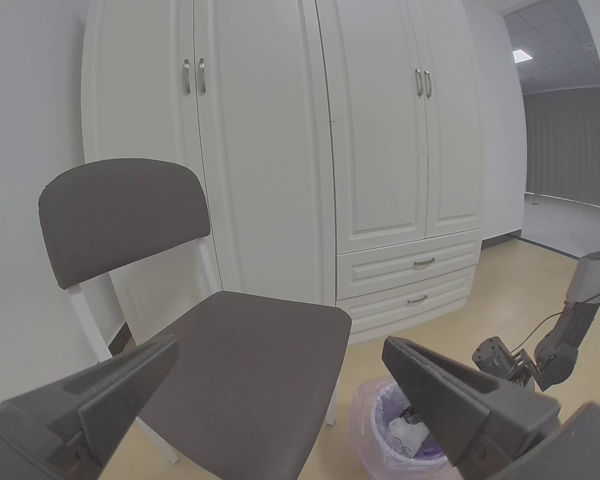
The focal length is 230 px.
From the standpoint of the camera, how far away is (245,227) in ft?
2.235

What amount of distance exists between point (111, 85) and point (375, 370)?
134.3 centimetres

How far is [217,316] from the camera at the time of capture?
477mm

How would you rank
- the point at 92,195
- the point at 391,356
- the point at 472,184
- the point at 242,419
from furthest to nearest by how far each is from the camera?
the point at 472,184
the point at 92,195
the point at 242,419
the point at 391,356

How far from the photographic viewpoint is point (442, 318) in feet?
3.388

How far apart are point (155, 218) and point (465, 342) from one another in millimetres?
1243

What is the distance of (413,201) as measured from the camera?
80.5cm

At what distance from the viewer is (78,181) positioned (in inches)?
10.21

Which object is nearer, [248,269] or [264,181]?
[264,181]

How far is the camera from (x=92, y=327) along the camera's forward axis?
28.2 cm

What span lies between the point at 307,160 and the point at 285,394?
23.74 inches

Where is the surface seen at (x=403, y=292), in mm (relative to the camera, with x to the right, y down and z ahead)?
(440, 223, 914)

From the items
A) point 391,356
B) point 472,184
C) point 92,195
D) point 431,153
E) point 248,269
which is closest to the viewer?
point 391,356

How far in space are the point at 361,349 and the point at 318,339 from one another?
2.087 ft

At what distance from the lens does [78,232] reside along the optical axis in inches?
10.25

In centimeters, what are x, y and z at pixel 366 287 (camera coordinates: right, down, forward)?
(25.8, 18.2, 85.4)

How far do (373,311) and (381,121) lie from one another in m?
0.726

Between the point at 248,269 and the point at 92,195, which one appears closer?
the point at 92,195

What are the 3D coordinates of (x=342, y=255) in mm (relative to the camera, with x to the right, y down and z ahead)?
(148, 52, 787)

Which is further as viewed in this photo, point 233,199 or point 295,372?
point 233,199

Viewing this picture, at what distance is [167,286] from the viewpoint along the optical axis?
0.662 m

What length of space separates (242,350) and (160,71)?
76.1cm

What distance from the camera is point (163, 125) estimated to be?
533mm
